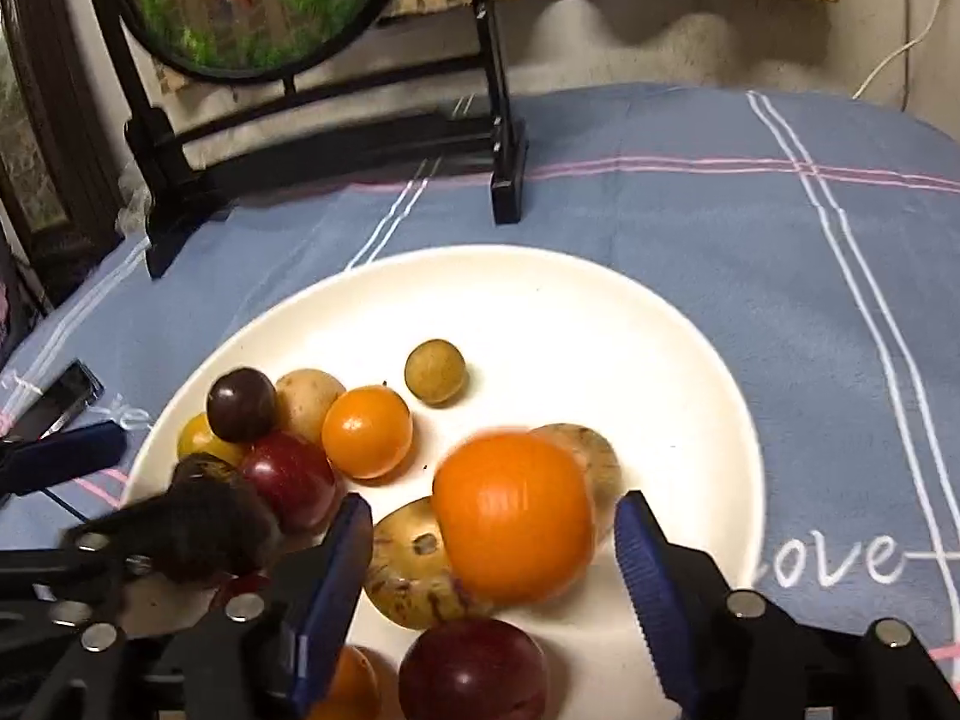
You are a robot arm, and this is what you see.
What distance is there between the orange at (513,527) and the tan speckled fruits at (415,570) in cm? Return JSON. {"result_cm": 4}
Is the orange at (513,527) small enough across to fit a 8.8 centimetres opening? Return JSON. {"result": true}
